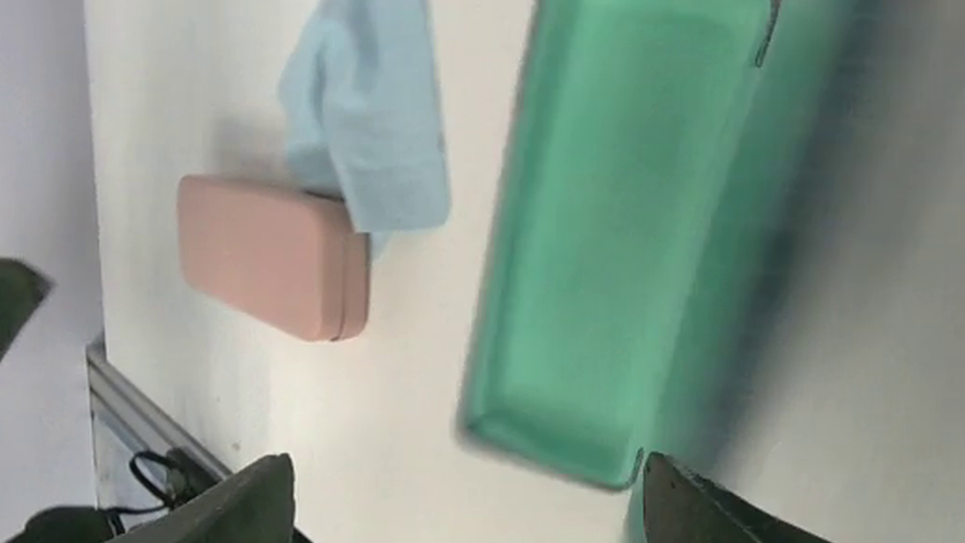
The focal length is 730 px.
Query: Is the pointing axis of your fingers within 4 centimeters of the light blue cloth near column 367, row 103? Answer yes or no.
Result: no
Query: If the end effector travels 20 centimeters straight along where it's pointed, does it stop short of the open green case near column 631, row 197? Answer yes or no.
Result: no
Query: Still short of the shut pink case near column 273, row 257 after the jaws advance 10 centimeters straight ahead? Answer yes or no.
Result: yes
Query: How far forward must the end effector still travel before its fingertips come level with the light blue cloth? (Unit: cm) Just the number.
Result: 22.9
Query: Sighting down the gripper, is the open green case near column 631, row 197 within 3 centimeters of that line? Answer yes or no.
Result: no
